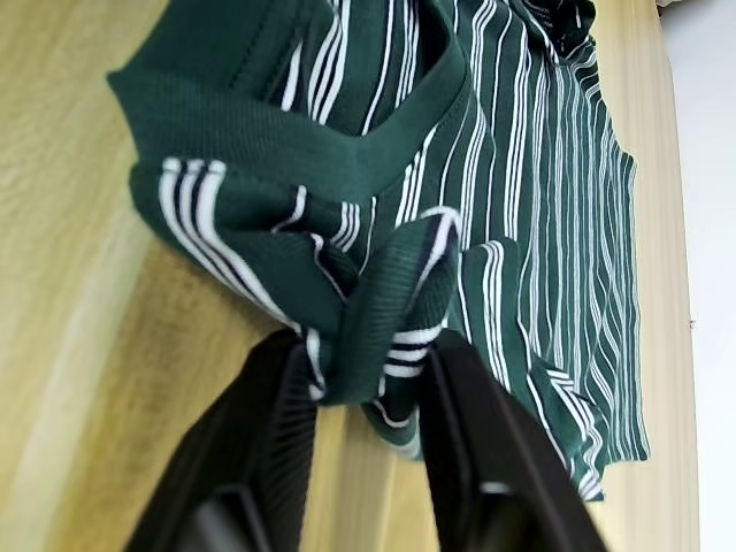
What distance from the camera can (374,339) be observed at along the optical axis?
74mm

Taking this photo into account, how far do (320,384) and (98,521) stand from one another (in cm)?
6.9

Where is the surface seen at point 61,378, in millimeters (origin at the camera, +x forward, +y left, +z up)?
(85, 75, -21)

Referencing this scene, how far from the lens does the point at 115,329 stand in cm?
9.1

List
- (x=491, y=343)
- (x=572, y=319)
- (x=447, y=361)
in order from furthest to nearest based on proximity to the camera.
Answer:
(x=572, y=319) > (x=491, y=343) > (x=447, y=361)

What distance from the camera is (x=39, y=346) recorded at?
83 millimetres

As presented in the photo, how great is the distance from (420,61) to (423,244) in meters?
0.12

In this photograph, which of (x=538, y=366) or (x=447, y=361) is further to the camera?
(x=538, y=366)

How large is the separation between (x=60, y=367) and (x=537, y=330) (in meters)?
0.22

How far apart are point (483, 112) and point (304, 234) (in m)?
0.15

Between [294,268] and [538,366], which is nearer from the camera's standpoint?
[294,268]

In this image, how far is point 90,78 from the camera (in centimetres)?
9.2

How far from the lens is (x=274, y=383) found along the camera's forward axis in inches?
2.70

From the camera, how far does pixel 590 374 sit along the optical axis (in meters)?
0.26

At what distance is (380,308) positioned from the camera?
72 millimetres

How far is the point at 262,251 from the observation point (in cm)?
8.0

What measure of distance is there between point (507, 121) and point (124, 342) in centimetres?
22.1

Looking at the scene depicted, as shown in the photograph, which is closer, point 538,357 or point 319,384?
point 319,384

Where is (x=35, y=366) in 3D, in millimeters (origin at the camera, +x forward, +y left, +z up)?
(82, 79, -17)

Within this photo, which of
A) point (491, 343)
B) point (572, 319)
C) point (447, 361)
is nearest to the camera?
point (447, 361)

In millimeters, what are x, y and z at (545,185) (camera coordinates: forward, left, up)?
(242, -123, 76)

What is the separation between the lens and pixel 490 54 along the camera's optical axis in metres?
0.20

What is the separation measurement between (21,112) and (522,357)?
21.5 cm
